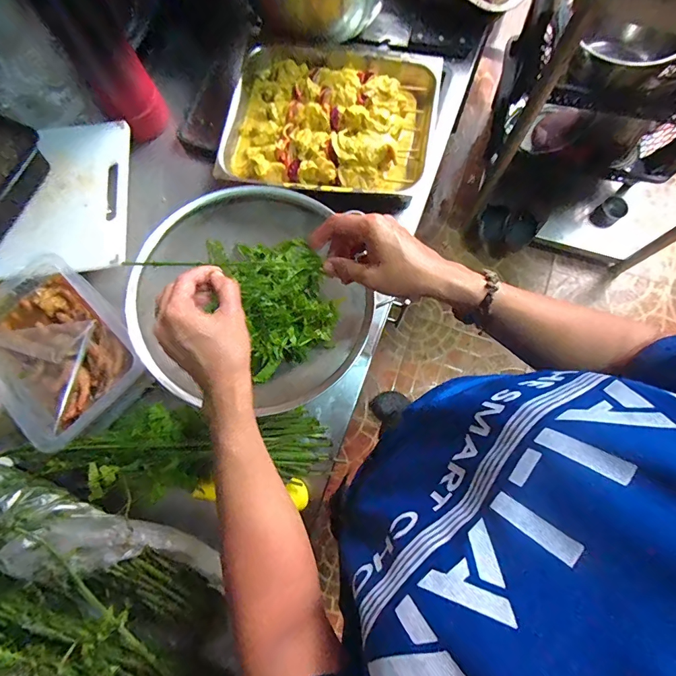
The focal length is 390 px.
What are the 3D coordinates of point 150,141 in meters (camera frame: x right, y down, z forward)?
(-0.269, -0.281, 0.564)

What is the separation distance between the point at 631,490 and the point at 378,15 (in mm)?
713

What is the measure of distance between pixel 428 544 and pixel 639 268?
5.051ft

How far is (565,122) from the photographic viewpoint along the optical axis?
1202 mm

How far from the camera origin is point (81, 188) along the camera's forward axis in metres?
0.507

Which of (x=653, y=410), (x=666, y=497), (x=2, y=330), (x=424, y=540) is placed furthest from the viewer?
(x=2, y=330)

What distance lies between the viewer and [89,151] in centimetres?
51.7

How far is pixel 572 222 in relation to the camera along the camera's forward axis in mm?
1346

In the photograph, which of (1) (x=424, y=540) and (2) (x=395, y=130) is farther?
(2) (x=395, y=130)

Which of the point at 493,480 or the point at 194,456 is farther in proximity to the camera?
the point at 194,456

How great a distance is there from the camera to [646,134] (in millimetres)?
1131

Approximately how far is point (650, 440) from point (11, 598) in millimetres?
547

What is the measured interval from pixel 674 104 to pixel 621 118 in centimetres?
11.4

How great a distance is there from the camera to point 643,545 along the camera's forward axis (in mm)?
159

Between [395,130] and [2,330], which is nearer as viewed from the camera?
[2,330]

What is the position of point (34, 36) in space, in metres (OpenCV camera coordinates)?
(-0.352, -0.349, 0.455)

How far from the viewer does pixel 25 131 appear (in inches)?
19.10

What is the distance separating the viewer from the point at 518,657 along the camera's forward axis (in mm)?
158

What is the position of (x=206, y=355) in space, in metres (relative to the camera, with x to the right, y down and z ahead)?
(-0.106, 0.014, 0.317)

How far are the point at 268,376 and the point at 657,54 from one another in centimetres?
129.8

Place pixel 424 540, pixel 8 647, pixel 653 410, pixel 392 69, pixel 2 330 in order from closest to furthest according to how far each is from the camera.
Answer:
pixel 653 410, pixel 424 540, pixel 8 647, pixel 2 330, pixel 392 69

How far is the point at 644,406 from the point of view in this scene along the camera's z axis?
205mm

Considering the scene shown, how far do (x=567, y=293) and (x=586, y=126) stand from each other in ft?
1.728
